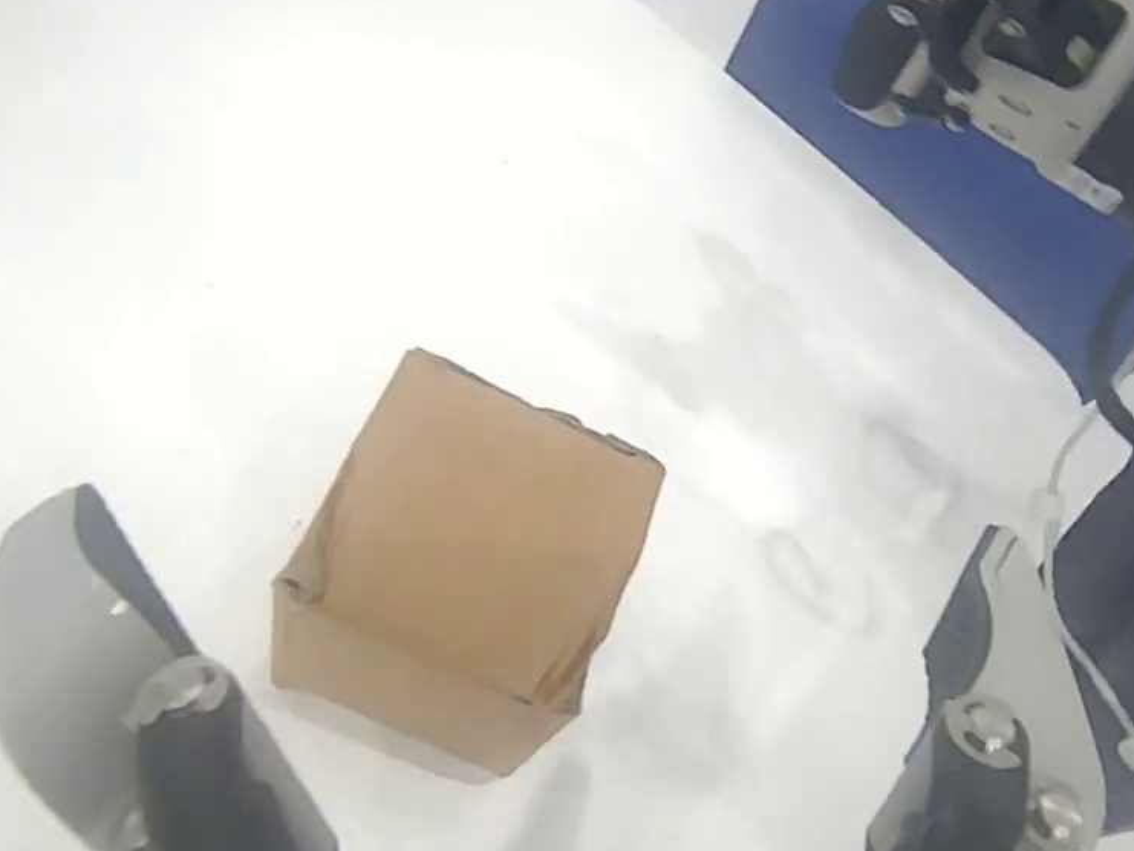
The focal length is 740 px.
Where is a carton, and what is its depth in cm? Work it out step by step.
Location: (469, 564)
Edge pixels: (320, 506), (609, 624)
Span in pixels = sqrt((609 - 320)^2 + (624 - 506)^2) = 312 px
Real span ≈ 7.5 cm
Depth = focal length * real span / span in pixels = 740 * 7.5 / 312 = 17.8 cm
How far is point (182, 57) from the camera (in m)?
0.354
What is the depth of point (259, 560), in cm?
24.6
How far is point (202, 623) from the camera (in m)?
0.230
